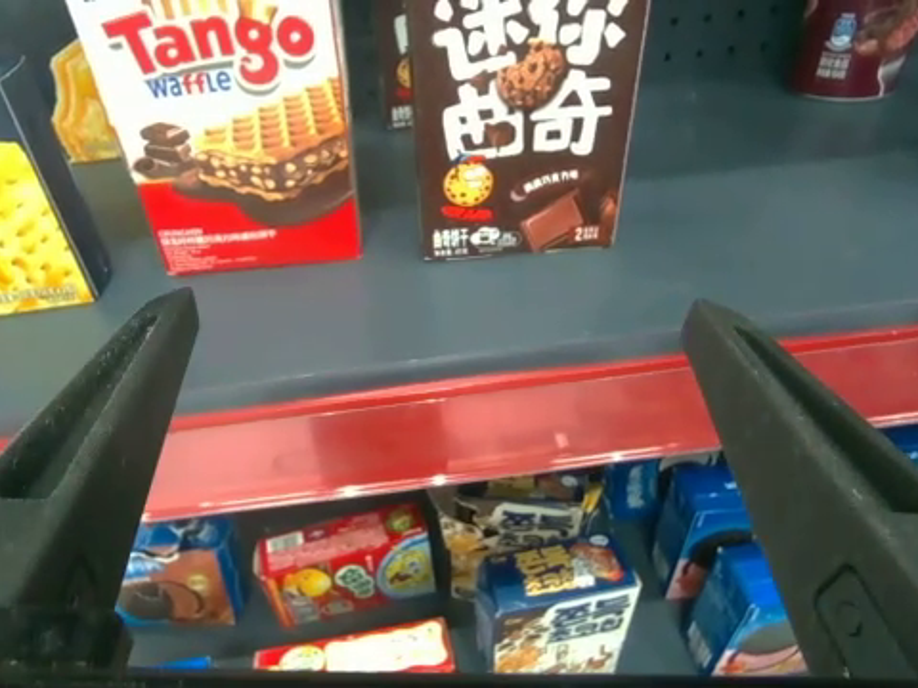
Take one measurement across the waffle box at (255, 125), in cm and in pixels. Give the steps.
Real span ≈ 9.7 cm
Edges: (118, 138), (347, 117)
Span in pixels = √((347 - 118)² + (138 - 117)²) = 230 px
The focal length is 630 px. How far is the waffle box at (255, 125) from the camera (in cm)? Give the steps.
Distance = focal length · real span / span in pixels = 630 · 9.7 / 230 = 26.6 cm
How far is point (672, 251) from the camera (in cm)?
29.7
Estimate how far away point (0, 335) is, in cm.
28.8
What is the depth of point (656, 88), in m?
0.461
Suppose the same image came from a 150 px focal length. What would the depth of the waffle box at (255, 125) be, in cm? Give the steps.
Distance = focal length · real span / span in pixels = 150 · 9.7 / 230 = 6.3 cm
